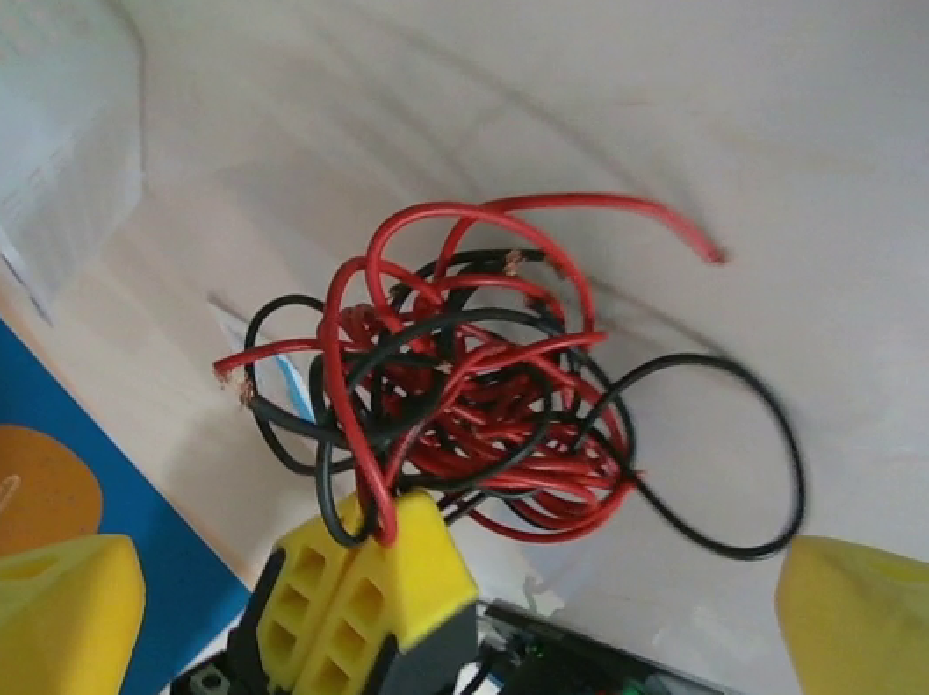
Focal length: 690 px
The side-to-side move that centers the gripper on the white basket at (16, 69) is eighteen centimetres to the left.
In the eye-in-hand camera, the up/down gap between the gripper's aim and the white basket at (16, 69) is four centimetres up.
